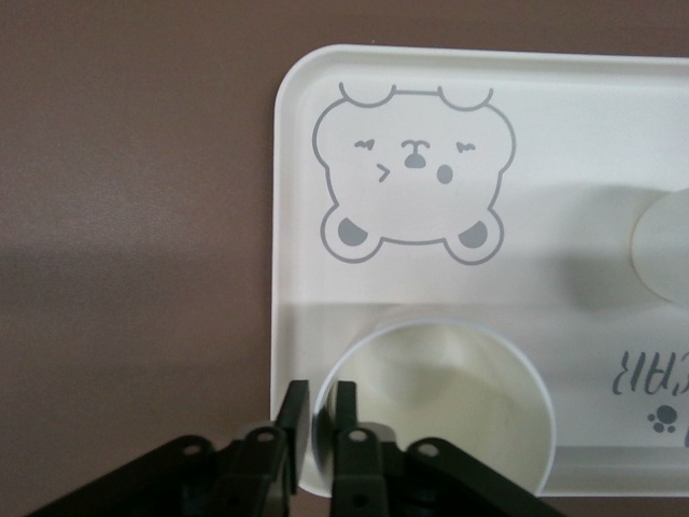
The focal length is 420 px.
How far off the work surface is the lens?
approximately 8.5 inches

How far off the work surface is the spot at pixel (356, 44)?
approximately 0.0 inches

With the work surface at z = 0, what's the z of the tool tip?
approximately 2.1 inches

